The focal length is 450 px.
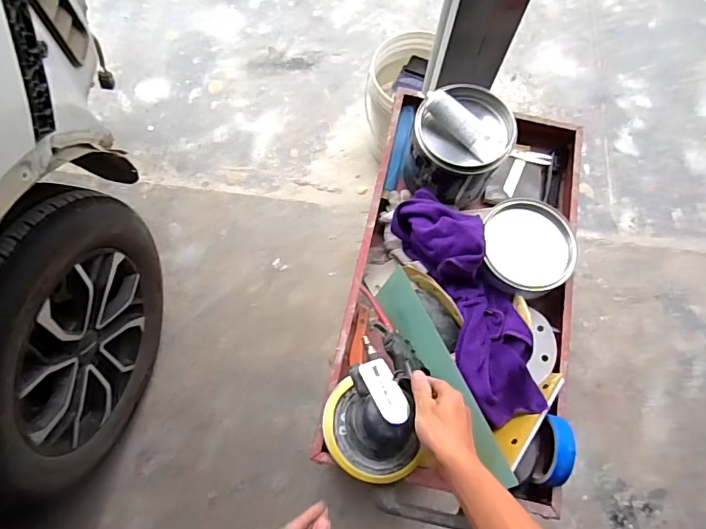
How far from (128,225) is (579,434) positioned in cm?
140.7

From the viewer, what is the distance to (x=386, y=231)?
0.765 meters

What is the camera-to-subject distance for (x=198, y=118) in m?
1.692

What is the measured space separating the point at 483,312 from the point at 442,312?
0.059m

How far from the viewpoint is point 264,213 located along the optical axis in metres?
1.552

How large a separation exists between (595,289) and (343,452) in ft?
3.932

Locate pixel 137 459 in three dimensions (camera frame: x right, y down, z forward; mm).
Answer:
(-596, 539, 1245)

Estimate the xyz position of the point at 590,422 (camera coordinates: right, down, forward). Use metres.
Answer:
(0.725, 0.483, 1.382)

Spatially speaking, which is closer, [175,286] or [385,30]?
[175,286]

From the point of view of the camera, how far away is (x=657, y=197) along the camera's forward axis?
1.571 metres

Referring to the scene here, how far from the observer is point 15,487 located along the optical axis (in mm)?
858

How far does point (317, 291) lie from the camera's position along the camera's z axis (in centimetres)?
143.3

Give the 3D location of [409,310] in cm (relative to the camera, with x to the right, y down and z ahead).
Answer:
(8.2, 6.7, 65.4)

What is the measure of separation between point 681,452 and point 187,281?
156.6 cm

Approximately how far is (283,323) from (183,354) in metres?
0.314

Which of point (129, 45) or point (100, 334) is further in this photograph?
point (129, 45)

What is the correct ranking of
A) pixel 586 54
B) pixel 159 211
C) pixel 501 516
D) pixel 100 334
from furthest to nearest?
1. pixel 586 54
2. pixel 159 211
3. pixel 100 334
4. pixel 501 516

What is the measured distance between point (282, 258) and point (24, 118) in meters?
0.866

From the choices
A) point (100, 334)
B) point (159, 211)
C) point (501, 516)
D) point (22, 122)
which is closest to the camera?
point (501, 516)

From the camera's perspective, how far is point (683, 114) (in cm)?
172.9

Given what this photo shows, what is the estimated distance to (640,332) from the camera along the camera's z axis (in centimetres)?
140.4

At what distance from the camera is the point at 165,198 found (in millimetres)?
1592

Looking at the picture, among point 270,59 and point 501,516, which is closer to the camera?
point 501,516
